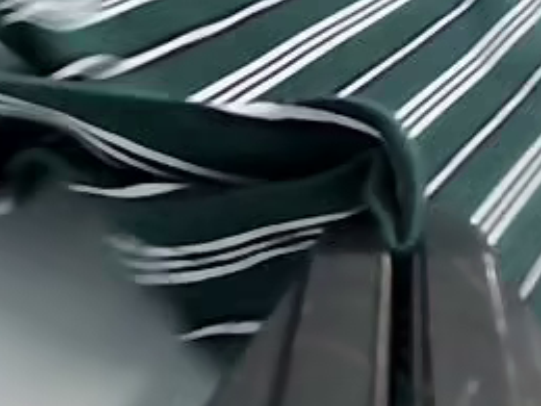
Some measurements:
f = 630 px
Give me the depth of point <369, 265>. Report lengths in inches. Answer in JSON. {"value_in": 3.0}
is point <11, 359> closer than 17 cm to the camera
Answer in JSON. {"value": true}
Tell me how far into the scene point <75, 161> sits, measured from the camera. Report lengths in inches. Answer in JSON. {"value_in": 4.0}
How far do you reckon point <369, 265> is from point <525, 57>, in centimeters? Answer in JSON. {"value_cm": 16.3}
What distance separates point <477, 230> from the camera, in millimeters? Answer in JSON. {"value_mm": 80}
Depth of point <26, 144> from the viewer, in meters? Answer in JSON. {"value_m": 0.103}
